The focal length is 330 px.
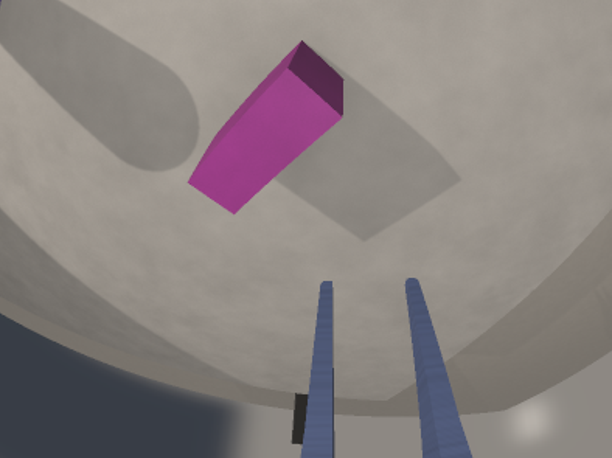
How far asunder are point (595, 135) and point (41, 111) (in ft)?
1.427

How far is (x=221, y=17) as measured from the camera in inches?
6.03

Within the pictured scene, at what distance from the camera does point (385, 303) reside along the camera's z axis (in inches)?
13.27

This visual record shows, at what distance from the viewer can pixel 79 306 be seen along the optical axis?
0.453 m

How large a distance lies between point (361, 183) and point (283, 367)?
0.379 metres

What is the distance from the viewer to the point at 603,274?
1567 millimetres

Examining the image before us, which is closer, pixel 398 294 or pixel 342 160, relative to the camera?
pixel 342 160

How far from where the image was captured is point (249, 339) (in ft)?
1.415

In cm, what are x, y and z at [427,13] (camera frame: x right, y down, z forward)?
(6.2, -11.3, 14.0)

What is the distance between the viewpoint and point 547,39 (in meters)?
0.133

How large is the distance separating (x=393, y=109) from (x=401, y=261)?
0.480 feet

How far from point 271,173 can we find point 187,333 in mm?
366

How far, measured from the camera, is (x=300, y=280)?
31.7cm

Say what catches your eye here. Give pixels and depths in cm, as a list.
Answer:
- block (271, 129): 14.7 cm

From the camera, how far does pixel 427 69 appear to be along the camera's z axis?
0.163m

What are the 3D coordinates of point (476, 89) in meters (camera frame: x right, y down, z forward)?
(0.100, -0.083, 0.166)
